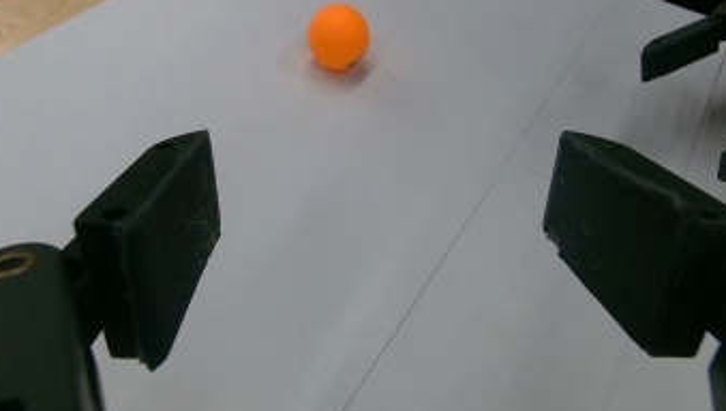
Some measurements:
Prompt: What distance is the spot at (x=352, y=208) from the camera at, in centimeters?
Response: 24.8 cm from the camera.

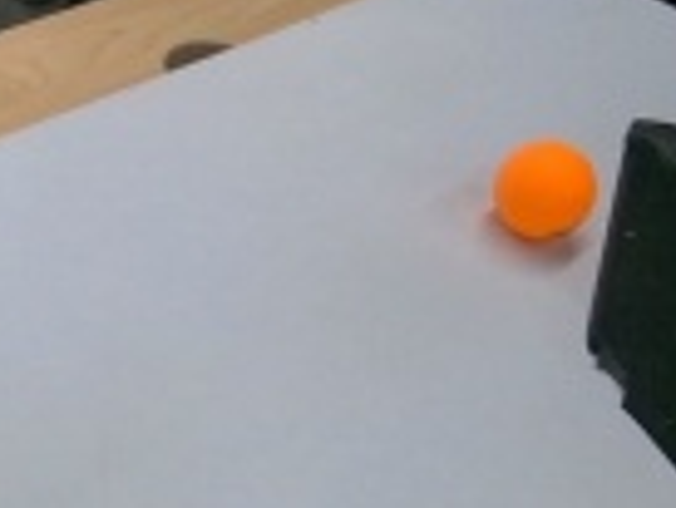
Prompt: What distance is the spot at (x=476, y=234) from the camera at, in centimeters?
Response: 46.4 cm from the camera.

